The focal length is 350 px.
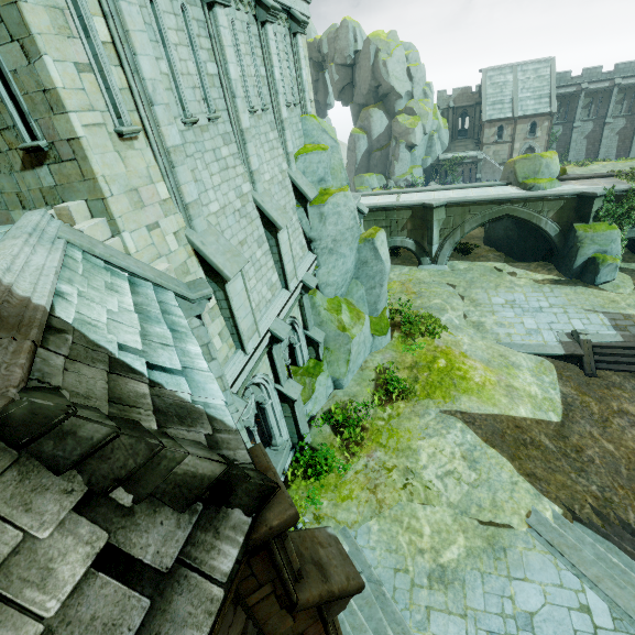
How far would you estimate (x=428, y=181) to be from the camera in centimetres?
5181

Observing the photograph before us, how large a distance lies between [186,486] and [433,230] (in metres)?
24.8

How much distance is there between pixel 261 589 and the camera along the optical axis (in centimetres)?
298

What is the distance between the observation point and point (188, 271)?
7.77 metres

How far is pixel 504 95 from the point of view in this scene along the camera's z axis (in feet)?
151

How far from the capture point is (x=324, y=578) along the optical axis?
143 inches

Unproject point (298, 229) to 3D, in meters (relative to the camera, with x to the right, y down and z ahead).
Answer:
(-0.72, -3.47, 13.72)

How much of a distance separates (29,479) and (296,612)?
2.63 metres

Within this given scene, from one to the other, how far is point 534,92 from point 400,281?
4010cm

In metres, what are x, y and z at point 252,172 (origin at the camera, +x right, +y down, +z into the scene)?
(-1.90, -4.28, 10.29)

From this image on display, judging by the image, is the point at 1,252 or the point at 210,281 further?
the point at 210,281

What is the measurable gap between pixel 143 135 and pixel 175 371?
17.5ft

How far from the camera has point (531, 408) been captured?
14593mm

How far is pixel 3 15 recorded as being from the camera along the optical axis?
15.8 feet

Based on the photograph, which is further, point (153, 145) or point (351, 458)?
point (351, 458)

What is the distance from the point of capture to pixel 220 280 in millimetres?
8220

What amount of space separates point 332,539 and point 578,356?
1744cm

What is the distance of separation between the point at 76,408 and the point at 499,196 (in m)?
25.6

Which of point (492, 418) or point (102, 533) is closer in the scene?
point (102, 533)

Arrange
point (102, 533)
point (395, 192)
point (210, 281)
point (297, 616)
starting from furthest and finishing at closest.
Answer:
point (395, 192), point (210, 281), point (297, 616), point (102, 533)

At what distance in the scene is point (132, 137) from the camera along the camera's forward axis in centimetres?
648

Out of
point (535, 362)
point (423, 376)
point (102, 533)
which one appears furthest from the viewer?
point (535, 362)

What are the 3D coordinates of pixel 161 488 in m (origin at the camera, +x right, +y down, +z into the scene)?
(-1.02, 1.11, 2.35)
